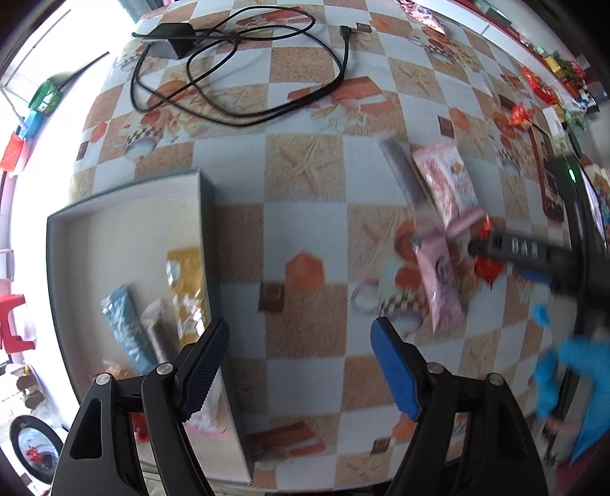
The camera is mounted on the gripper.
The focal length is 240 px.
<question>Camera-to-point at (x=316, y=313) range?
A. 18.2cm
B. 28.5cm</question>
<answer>A.</answer>
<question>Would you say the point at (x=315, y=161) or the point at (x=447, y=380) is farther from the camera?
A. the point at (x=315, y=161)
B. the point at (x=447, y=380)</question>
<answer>A.</answer>
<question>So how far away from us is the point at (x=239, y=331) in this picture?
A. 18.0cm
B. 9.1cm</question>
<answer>A.</answer>
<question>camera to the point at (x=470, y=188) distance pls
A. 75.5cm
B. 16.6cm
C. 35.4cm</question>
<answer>B.</answer>
